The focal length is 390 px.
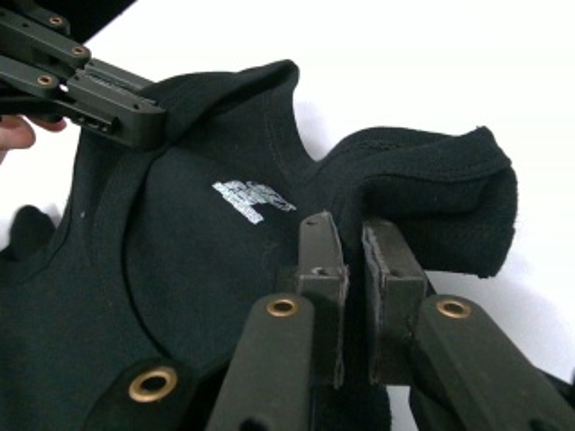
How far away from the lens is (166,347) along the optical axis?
6.99 inches

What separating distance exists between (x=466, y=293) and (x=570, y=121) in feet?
0.342

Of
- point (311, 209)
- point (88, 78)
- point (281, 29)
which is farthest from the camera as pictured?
point (281, 29)

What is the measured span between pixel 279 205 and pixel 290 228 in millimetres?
22

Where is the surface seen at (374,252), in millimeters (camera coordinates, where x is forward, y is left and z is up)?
(84, -19, -8)

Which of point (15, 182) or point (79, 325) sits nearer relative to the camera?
point (79, 325)

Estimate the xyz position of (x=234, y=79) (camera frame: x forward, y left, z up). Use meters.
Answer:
(0.190, 0.025, 0.066)

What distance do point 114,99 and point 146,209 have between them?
0.051 m

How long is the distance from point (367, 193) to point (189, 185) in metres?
0.091

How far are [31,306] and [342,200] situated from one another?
21.0 cm

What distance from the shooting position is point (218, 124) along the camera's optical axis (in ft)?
0.618

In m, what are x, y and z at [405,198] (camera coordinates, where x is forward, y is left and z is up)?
(0.100, -0.030, 0.004)

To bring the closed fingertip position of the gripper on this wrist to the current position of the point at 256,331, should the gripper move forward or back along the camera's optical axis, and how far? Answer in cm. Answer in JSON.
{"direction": "back", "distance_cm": 5.0}

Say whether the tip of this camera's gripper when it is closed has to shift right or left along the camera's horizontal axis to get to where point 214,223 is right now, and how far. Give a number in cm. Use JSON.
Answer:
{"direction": "left", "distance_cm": 4.1}

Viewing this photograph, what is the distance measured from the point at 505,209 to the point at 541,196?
0.323ft

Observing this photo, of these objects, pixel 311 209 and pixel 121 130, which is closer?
pixel 311 209

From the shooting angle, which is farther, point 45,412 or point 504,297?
point 45,412

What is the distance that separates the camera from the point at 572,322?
0.142 m

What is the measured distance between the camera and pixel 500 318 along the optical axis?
5.96 inches

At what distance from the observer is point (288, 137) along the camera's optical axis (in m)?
0.179

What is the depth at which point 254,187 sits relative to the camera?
6.23 inches

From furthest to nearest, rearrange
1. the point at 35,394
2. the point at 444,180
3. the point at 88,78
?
1. the point at 35,394
2. the point at 88,78
3. the point at 444,180

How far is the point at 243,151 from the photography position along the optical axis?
18.1cm

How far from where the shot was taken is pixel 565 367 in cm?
13.6

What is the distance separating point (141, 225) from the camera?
193 millimetres

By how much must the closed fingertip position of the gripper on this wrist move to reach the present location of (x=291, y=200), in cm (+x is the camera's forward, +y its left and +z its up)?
(4.5, 1.2, 1.3)

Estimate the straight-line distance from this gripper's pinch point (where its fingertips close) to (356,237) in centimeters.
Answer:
1.6
